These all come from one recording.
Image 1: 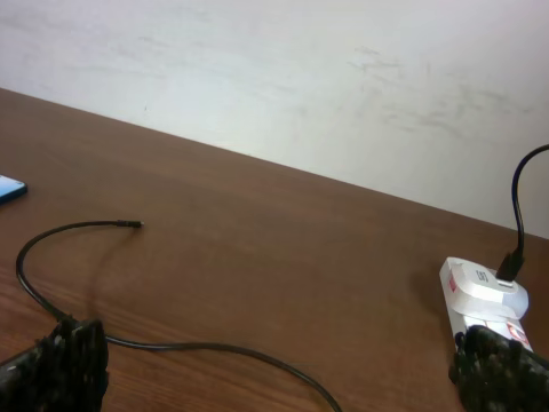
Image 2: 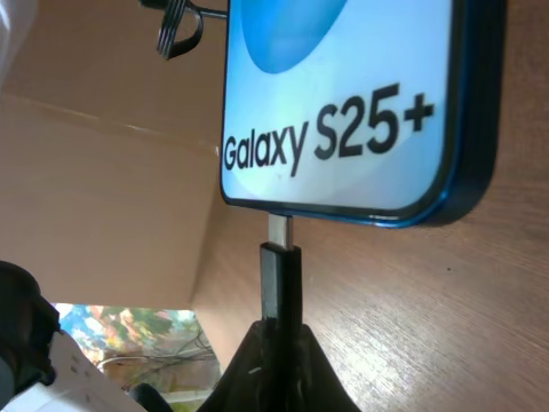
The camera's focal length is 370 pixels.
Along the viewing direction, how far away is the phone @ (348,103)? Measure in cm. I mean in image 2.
6.3
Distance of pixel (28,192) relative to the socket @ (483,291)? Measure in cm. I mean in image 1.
48.9
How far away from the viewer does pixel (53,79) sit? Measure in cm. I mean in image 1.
66.3
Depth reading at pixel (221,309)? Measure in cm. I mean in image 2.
72.1
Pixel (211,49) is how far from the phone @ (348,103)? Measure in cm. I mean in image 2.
83.5
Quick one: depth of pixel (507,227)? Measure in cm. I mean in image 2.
26.4
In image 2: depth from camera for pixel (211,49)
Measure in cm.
81.6
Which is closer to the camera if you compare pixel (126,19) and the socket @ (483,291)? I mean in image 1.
socket @ (483,291)
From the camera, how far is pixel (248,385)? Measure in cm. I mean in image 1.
27.2
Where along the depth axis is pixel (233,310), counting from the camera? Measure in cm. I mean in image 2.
67.1
